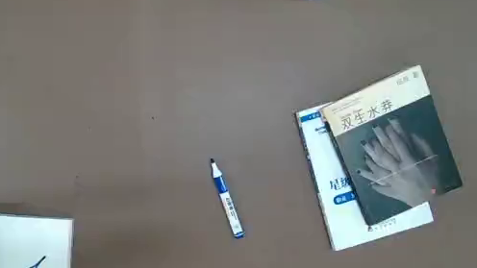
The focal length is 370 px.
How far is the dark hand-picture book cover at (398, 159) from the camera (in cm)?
60.1
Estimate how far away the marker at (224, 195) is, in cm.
60.1
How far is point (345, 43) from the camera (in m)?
0.601
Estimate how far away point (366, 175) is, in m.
0.594
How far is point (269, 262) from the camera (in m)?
0.622
